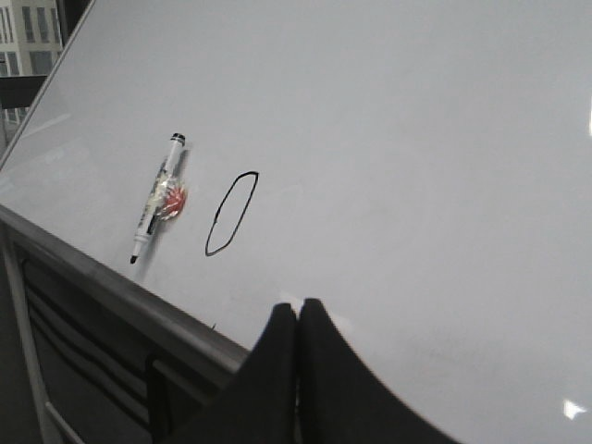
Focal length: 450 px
Q: Please report the distance between the lens and the pen seen at x=158, y=199.
1) 714 millimetres
2) 447 millimetres
A: 2
Q: I wonder if the spot at x=81, y=416 is further away from the camera than the spot at x=462, y=324.
1) No
2) Yes
A: 2
Q: How far is the spot at x=239, y=157 to the pen seen at x=158, y=199?
1) 128 millimetres
2) 91 millimetres
3) 179 millimetres
4) 251 millimetres
A: 2
Q: depth from camera for the spot at x=212, y=81
1) 500 millimetres
2) 1422 millimetres
3) 708 millimetres
4) 1004 millimetres
A: 1
Q: Tell which is farther away: the spot at x=239, y=157 or the spot at x=413, y=214.
1) the spot at x=413, y=214
2) the spot at x=239, y=157
A: 2
Q: Please determine how far apart the spot at x=413, y=214 and the spot at x=109, y=101 are.
1) 478 millimetres
2) 243 millimetres
A: 1
